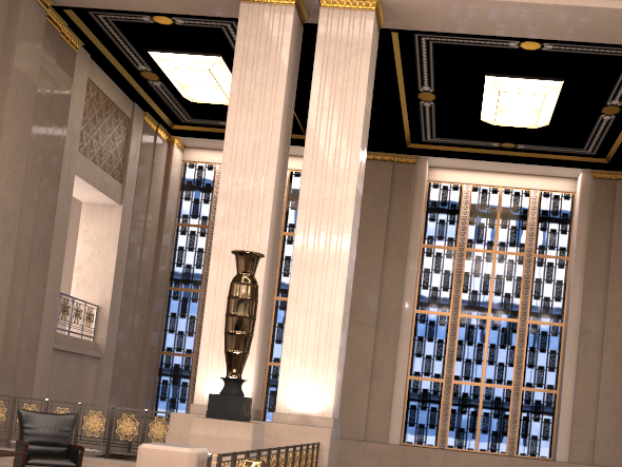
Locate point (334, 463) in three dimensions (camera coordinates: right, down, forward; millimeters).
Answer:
(289, 2862, 11369)

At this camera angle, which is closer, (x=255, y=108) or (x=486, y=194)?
(x=255, y=108)

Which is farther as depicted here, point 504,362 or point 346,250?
point 504,362

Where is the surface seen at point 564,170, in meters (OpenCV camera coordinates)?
(4.96, -1.24, 18.17)

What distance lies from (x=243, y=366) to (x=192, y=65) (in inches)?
262

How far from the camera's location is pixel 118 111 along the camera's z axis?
16830 mm

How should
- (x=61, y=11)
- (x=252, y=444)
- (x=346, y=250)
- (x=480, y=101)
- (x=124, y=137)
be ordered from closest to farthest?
(x=252, y=444) < (x=346, y=250) < (x=61, y=11) < (x=480, y=101) < (x=124, y=137)

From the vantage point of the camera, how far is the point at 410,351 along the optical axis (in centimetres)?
1834

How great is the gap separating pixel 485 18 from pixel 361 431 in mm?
8531

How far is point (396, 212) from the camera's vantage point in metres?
18.4

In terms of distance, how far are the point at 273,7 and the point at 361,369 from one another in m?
7.90

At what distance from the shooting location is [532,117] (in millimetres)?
15375

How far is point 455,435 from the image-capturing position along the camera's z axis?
1789 centimetres

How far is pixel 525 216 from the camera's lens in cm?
1860

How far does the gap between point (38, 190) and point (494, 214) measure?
9.08 meters

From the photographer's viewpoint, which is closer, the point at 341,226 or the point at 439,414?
the point at 341,226

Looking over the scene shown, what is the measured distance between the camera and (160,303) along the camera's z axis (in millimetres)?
18974

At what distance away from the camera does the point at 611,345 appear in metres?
17.2

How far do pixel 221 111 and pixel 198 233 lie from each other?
290 centimetres

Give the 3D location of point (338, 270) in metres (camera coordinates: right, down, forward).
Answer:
(0.34, 0.46, 11.42)

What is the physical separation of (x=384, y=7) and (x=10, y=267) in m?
5.96

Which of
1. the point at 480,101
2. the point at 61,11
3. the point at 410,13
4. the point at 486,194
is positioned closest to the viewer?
the point at 410,13

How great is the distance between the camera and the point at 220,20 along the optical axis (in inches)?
541
